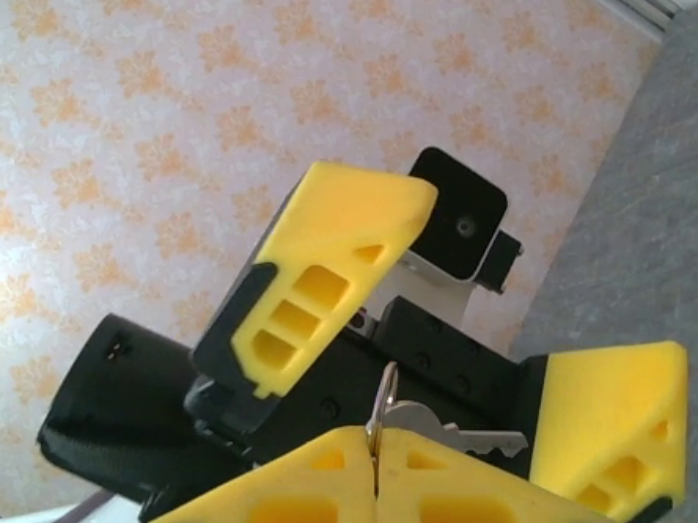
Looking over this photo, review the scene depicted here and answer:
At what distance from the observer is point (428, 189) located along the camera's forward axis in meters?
0.13

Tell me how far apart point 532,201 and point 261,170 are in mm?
347

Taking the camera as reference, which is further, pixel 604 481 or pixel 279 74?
pixel 279 74

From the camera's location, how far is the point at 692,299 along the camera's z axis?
0.49m

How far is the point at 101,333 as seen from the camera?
9.45 inches

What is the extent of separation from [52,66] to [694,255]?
2.235 feet

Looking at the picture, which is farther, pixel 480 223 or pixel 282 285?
pixel 480 223

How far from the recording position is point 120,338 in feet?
0.79

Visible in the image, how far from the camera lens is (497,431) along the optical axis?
20.3cm

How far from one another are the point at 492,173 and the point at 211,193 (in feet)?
1.15

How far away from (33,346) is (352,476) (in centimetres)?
72.4

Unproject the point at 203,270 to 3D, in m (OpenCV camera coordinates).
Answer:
(-0.169, 0.010, 0.729)

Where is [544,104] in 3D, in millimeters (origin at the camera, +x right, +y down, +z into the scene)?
(255, -205, 777)

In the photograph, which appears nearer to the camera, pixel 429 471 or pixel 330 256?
pixel 429 471

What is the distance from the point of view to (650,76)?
72.0cm

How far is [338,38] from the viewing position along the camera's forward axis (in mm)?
730

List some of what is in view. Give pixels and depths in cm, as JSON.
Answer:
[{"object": "tiny thin silvery metal key", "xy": [415, 418], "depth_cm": 18.9}]

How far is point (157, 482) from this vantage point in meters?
0.24
